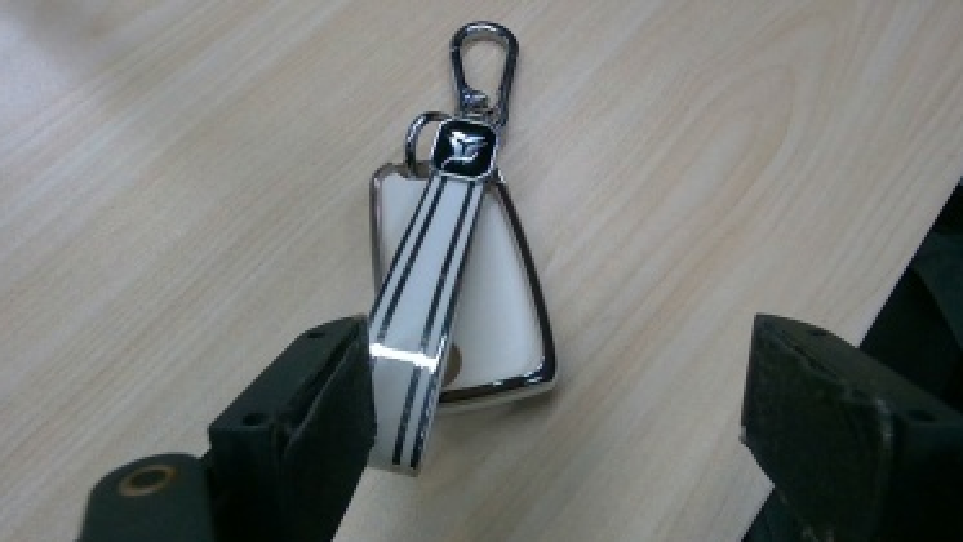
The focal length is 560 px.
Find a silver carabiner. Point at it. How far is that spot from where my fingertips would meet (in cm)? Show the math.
Where the fingertips would meet: at (567, 342), depth ≈ 11.2 cm
Silver carabiner: at (476, 99), depth ≈ 16.5 cm
Ahead = object depth - fingertip depth = 16.5 - 11.2 = 5.3 cm
Right of the fingertips ≈ -2.2 cm
Down from the fingertips ≈ -6.9 cm
Straight-line distance = sqrt(ahead^2 + right^2 + down^2) = sqrt(5.3^2 + (-2.2)^2 + (-6.9)^2) = 9.0 cm
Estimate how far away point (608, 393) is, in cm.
14.0
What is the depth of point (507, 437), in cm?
13.6
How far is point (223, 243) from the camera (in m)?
0.152
